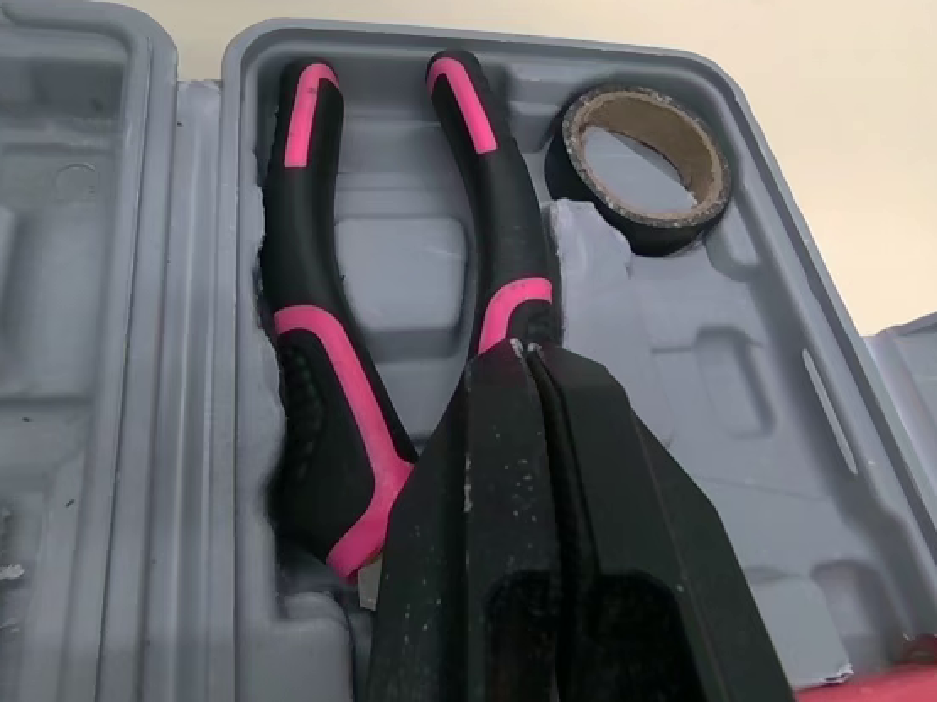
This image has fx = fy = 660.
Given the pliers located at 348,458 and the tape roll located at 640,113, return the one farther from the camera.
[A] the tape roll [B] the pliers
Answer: [A] the tape roll
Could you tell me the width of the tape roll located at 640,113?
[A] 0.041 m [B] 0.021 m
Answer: [A] 0.041 m
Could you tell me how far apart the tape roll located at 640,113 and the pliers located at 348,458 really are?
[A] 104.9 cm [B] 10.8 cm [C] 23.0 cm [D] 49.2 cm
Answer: [B] 10.8 cm
